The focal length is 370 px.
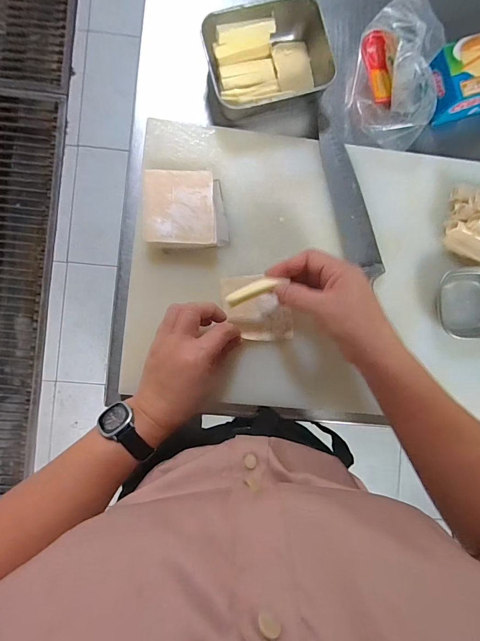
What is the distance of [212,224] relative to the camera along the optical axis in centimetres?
39.7

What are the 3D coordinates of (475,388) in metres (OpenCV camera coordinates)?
(0.301, 0.088, 0.475)

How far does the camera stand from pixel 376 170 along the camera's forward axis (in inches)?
18.40

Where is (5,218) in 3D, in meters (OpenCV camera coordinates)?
(-0.899, -0.389, 1.398)

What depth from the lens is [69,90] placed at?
1.315 m

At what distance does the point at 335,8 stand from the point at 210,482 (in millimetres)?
561

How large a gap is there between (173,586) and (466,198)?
46.5cm

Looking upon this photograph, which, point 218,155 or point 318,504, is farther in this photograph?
point 218,155

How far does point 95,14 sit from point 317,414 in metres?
1.659

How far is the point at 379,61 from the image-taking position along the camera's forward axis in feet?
1.474

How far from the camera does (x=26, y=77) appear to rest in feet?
4.622

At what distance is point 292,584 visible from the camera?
17.6 cm

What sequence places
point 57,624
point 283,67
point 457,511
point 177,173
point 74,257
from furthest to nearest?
point 74,257
point 283,67
point 177,173
point 457,511
point 57,624

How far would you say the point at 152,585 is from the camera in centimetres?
17.3

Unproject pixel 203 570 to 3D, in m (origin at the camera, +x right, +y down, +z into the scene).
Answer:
(-0.019, 0.127, 0.182)

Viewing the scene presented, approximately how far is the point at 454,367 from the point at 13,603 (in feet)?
1.681

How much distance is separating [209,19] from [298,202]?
0.696 ft

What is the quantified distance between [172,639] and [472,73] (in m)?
0.570

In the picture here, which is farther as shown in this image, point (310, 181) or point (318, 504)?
point (310, 181)

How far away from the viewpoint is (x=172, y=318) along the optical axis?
1.163ft

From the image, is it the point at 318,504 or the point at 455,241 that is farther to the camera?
the point at 455,241

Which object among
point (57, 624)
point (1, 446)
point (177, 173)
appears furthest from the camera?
point (1, 446)

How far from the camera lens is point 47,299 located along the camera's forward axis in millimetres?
1267
